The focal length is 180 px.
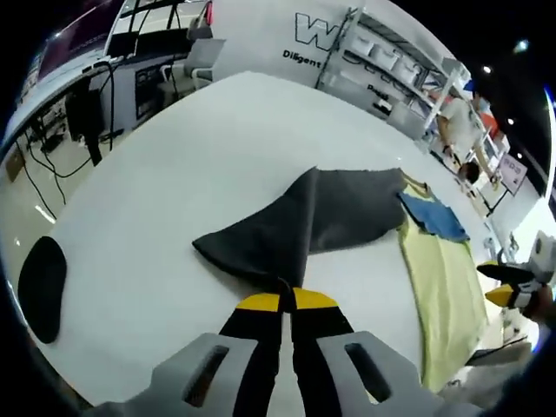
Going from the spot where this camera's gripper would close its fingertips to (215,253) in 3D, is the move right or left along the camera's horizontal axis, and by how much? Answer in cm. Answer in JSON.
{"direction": "left", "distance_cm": 4.9}

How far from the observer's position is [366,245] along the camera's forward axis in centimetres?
19.2

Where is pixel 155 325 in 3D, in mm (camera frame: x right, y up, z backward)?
(-89, -82, -85)

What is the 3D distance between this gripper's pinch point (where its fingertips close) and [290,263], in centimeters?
1.5

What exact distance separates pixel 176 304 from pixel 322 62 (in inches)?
110.16

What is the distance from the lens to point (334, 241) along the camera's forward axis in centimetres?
17.9

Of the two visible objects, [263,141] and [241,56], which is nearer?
[263,141]

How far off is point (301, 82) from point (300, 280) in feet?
8.885

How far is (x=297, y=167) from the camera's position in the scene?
0.821 feet

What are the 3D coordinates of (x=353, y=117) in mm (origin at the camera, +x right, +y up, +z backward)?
(276, 353, -623)

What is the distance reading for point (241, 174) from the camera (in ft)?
0.683

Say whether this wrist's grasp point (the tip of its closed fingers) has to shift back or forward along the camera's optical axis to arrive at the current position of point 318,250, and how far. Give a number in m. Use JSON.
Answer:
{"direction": "forward", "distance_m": 0.044}

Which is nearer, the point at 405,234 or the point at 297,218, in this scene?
the point at 297,218

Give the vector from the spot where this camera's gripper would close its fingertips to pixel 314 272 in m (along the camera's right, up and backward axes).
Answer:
(0.031, -0.006, -0.029)

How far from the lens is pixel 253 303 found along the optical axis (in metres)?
0.088

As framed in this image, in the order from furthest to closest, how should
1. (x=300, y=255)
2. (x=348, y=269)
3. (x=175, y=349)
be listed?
(x=348, y=269) > (x=300, y=255) > (x=175, y=349)

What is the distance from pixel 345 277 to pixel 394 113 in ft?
7.731

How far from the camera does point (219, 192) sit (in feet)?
0.591

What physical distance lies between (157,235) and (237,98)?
0.393 metres

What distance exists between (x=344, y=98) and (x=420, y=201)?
1775mm

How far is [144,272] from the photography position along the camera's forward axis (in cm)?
10.6

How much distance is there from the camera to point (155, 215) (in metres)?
0.139

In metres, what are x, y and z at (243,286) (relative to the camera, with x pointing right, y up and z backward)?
(-0.029, -0.059, -0.128)

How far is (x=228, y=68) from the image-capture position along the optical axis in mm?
1907

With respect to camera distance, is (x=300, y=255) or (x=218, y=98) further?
(x=218, y=98)

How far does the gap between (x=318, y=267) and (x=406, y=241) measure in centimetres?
14.9

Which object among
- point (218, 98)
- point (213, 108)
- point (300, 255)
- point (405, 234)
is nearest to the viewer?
point (300, 255)
